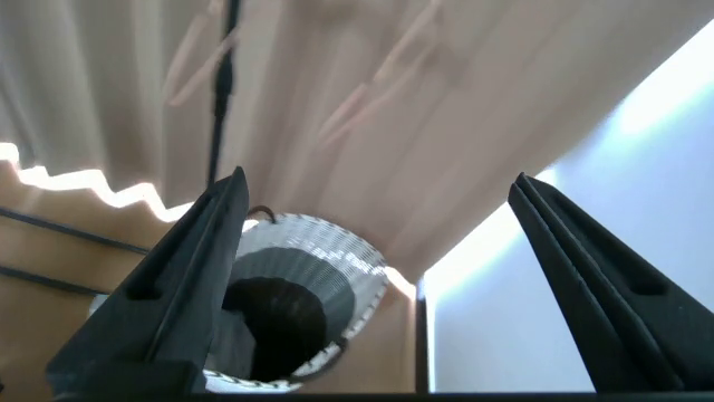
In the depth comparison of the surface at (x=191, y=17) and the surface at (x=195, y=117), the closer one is the surface at (x=191, y=17).
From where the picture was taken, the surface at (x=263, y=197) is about 1.187 m away.
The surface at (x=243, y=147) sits 1.047 m from the camera.
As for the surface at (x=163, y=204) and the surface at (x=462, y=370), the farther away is the surface at (x=163, y=204).
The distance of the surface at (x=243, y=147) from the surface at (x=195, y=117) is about 0.150 m.
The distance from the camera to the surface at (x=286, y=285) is 1.059 m.
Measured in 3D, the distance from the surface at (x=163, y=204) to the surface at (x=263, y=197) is 0.325 m.
